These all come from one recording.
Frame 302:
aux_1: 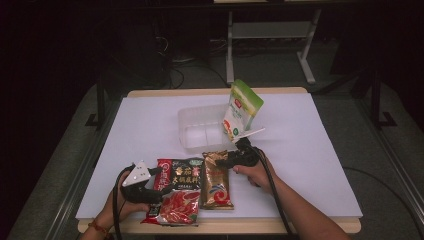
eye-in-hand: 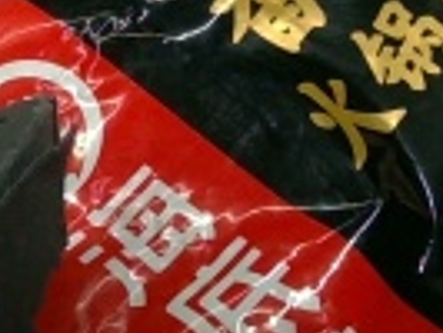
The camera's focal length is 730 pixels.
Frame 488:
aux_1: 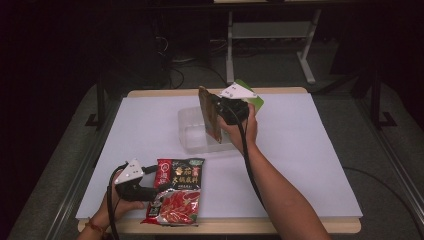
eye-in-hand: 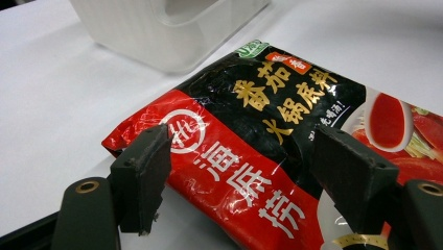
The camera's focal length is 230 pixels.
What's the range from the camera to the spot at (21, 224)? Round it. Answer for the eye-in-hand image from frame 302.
7 centimeters
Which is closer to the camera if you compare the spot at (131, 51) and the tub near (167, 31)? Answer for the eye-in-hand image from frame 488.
the tub near (167, 31)
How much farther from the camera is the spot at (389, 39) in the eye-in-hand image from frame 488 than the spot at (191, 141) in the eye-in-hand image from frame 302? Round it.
13 centimeters
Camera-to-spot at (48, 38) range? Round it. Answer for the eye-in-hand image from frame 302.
13 centimeters
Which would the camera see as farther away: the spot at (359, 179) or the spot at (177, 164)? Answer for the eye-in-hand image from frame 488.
the spot at (177, 164)
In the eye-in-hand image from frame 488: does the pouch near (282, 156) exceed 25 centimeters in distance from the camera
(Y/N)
N
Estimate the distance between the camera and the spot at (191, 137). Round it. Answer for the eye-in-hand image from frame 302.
12 centimeters
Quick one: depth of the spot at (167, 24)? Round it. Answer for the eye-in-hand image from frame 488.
16 centimeters
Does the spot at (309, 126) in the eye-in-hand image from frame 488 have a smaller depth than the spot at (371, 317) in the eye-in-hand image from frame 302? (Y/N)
N
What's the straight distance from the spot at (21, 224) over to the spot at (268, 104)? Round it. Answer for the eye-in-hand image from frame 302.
6 centimeters
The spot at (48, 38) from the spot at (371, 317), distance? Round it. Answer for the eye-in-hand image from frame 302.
7 centimeters
